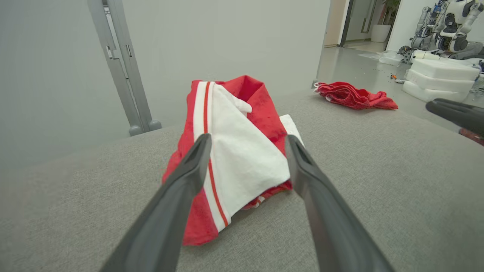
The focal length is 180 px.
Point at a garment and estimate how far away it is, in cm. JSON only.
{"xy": [232, 113], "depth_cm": 19.2}
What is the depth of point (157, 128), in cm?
69.3
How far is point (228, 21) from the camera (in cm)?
68.2
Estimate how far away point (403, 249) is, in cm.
18.2
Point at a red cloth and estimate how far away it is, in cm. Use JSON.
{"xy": [340, 93], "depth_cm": 46.4}
